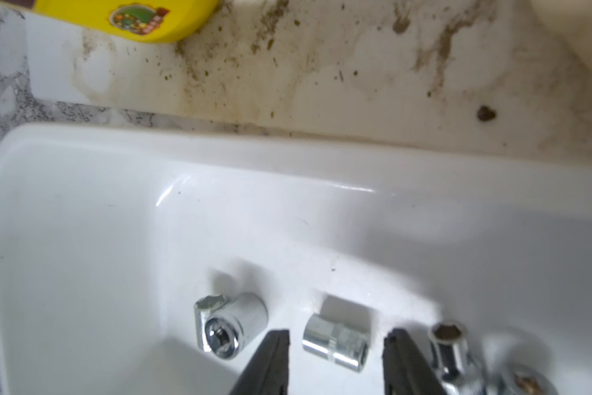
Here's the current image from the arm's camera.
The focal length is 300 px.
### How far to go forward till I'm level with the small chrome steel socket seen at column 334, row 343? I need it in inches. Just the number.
0.8

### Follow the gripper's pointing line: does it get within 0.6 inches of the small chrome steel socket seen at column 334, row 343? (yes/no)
No.

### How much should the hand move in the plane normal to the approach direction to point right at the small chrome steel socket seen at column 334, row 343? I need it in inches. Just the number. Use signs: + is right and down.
[0.1, 1.0]

